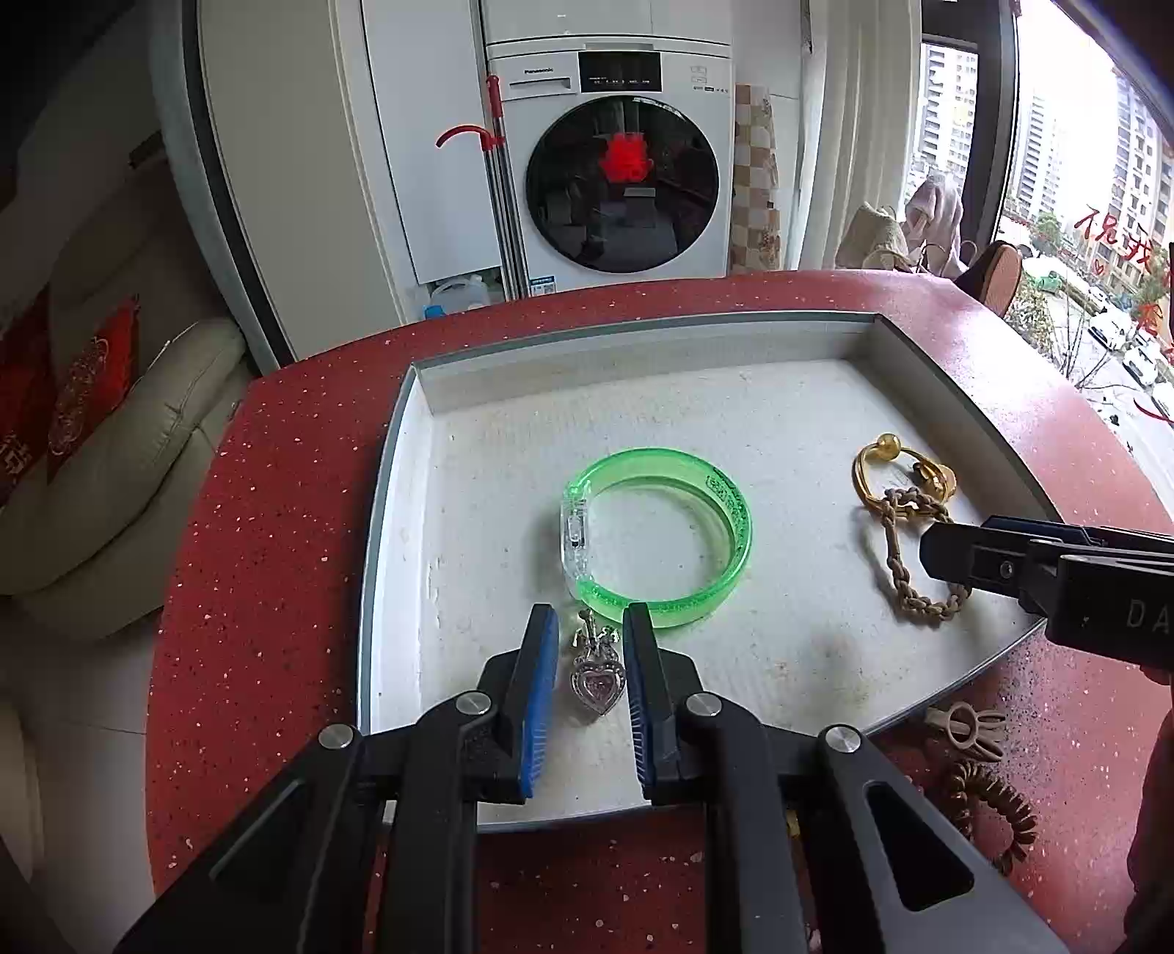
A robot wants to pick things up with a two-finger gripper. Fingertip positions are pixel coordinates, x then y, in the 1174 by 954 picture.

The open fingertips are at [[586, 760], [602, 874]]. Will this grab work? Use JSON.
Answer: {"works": true}

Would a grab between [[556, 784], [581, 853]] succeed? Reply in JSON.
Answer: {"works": true}

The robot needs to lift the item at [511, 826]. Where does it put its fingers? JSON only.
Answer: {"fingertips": [[563, 781], [575, 859]]}

